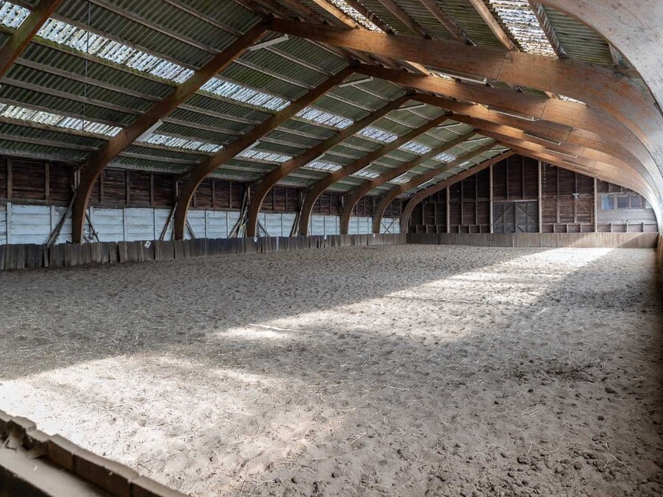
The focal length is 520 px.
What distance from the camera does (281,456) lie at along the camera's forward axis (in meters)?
4.53

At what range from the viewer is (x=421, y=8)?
42.4 feet

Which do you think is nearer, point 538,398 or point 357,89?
point 538,398

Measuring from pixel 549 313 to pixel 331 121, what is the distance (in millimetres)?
18036

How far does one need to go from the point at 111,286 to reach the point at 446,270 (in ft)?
39.1

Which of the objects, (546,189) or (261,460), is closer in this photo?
(261,460)

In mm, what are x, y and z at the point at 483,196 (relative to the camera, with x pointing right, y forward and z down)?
(12862, 43356, -4378)

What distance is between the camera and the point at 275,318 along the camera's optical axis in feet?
35.8

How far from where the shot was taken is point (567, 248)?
120 ft

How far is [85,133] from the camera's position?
21.1m

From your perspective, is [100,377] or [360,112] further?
[360,112]

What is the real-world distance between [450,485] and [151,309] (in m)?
9.23

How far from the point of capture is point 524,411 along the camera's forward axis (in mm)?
5461

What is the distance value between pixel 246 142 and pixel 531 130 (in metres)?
13.1

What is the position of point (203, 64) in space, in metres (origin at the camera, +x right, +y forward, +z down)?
(-4.63, 19.08, -6.73)

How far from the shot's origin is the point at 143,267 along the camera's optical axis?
69.5 feet

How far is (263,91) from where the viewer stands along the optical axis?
22.2 meters

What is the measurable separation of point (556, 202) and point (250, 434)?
1581 inches

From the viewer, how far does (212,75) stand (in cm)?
1908

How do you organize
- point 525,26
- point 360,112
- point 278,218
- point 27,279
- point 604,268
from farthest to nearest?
point 278,218 → point 360,112 → point 604,268 → point 27,279 → point 525,26

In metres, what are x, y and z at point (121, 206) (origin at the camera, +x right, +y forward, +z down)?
(-9.76, 25.01, -2.02)

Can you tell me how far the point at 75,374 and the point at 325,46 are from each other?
1596cm

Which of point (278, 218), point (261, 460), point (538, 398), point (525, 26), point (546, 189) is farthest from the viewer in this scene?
point (546, 189)
